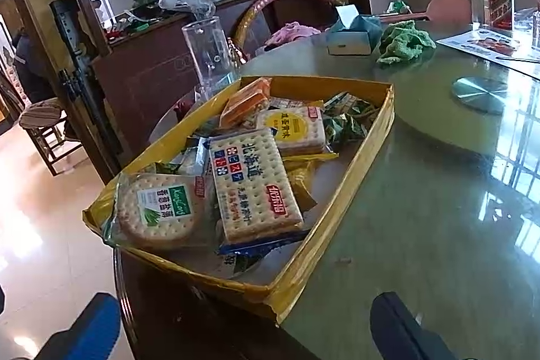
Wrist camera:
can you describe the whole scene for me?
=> a yellow-edged box full of wrapped crackers and other packaged snacks sits on a round greenish glass table. behind it are a clear glass container, some crumpled cloths and a small box, with a shiny tiled floor and a chair off to the left. two blue gripper tips poke in at the bottom of the view.
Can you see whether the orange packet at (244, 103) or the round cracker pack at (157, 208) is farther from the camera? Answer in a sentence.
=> For the orange packet at (244, 103) versus the round cracker pack at (157, 208), the deeper object is the orange packet.
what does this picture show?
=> it shows an open box of individually wrapped crackers and snacks on a glass-topped table, with blue gripper tips at the bottom edge.
